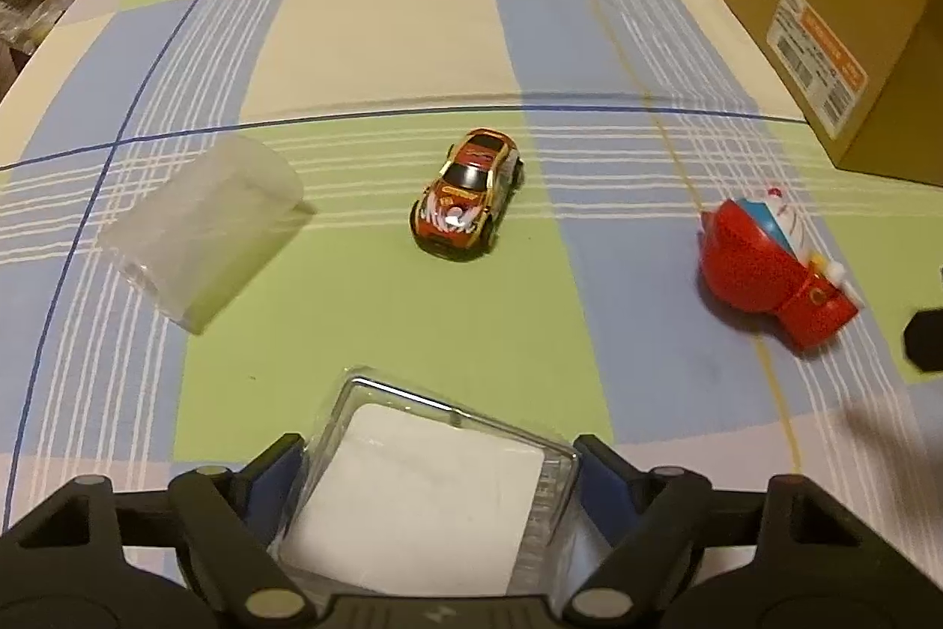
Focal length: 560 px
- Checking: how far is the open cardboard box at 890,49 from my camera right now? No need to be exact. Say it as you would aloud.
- Seven inches.
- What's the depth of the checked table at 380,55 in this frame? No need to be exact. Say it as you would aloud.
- Eleven inches.
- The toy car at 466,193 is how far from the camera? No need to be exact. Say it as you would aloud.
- Eight inches.
